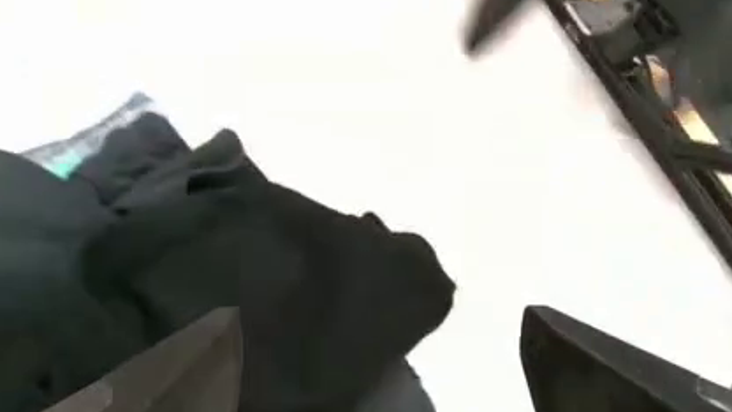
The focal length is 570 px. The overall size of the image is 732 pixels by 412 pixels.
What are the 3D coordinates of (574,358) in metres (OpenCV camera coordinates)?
(0.032, 0.023, 0.088)

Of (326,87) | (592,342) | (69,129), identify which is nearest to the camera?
(592,342)

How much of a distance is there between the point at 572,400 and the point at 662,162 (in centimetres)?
64.4

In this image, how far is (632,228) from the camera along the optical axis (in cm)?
57.8

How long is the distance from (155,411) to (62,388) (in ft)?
0.444

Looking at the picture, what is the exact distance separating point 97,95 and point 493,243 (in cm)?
31.6

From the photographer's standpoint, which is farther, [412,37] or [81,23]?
[412,37]

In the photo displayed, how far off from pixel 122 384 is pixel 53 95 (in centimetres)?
32.4

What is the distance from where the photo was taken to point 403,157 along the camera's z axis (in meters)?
0.466

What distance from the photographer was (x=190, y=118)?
0.383 metres

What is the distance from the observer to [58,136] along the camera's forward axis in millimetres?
328

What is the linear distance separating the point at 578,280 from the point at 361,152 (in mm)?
223

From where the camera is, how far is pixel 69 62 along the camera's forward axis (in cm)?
35.3

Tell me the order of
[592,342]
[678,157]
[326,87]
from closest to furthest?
[592,342] → [326,87] → [678,157]

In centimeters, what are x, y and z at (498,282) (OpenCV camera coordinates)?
(10.5, 6.1, 45.9)

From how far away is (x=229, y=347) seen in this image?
0.093 m

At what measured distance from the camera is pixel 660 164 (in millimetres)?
656

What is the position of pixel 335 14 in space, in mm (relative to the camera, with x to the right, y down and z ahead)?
(-28, -163, 496)

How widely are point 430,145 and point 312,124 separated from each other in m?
0.108

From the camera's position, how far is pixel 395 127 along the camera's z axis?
477 mm

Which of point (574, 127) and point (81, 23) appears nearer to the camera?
point (81, 23)

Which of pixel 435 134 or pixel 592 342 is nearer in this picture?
pixel 592 342

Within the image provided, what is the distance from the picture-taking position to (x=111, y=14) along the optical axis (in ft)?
1.261
